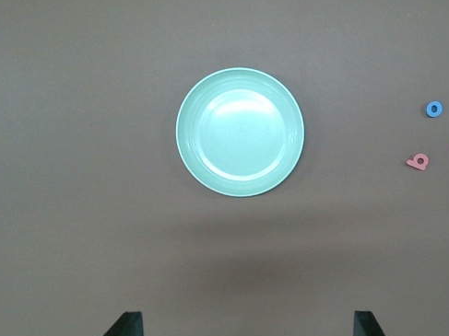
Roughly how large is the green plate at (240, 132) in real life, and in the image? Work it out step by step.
Real span ≈ 19.8 cm
Edges: (240, 68), (240, 196)
Apparent span = 196 - 68 = 128 px
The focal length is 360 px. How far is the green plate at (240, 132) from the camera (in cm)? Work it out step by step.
Distance from the camera = focal length × real span / apparent span = 360 × 19.8 / 128 = 55.7 cm
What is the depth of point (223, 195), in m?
0.590
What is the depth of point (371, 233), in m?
0.598
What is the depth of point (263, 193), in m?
0.589
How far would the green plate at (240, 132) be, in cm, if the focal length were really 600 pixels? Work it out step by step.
Distance from the camera = focal length × real span / apparent span = 600 × 19.8 / 128 = 92.8 cm
